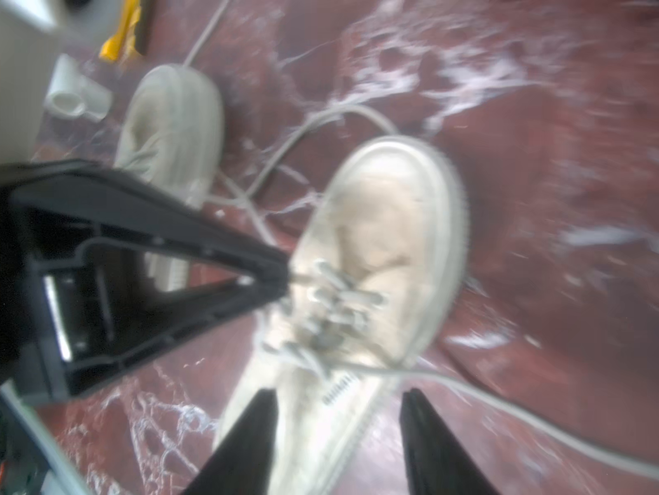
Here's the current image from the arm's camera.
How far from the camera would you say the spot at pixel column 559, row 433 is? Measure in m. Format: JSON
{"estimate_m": 0.151}
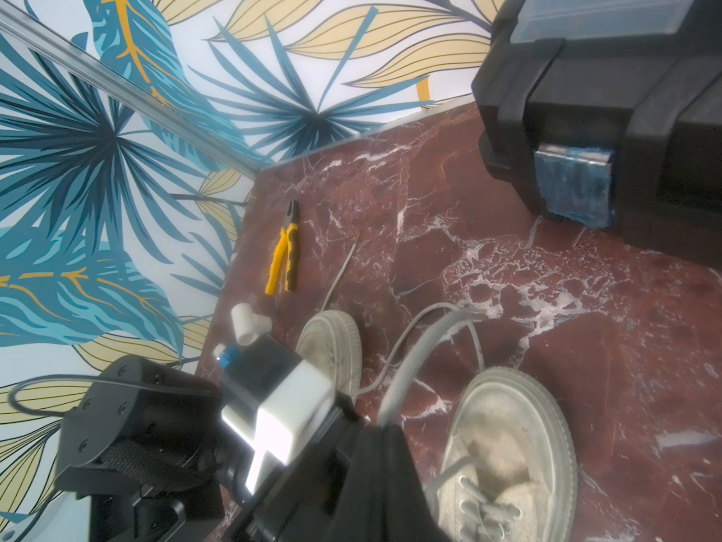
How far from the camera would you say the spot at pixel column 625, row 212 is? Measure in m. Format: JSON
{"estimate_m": 0.189}
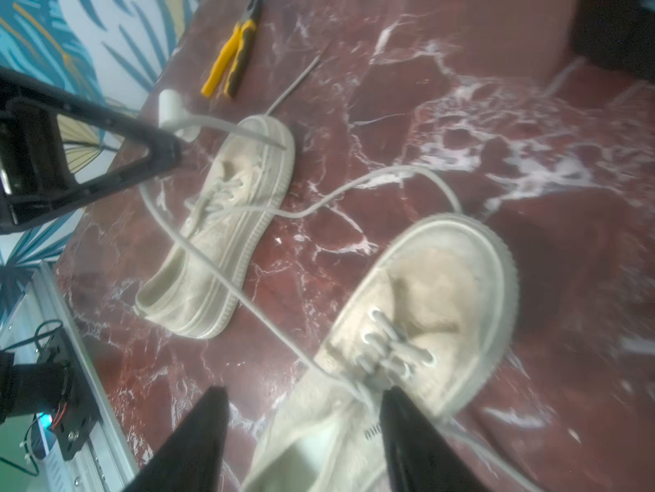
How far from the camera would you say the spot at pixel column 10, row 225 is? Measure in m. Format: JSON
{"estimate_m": 0.108}
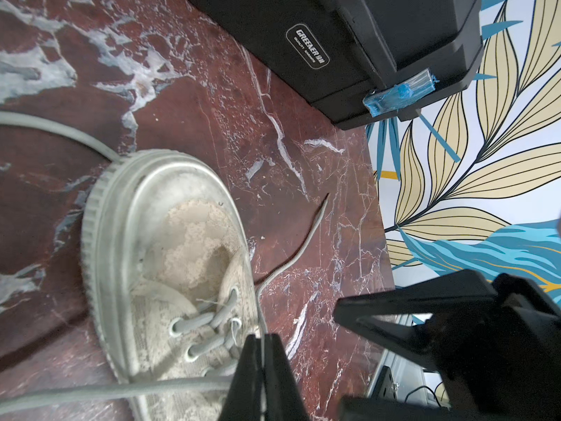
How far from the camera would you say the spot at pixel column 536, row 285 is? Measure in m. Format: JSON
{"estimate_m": 0.138}
